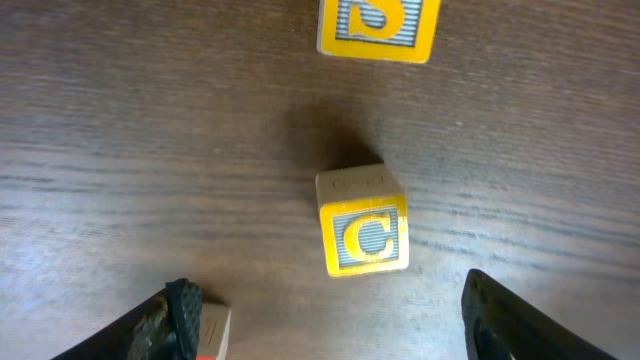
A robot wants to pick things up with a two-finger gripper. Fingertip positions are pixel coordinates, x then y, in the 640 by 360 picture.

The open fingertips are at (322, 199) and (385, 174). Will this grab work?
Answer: No

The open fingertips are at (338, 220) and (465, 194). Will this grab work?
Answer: No

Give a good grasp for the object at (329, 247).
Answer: [[293, 215], [419, 197]]

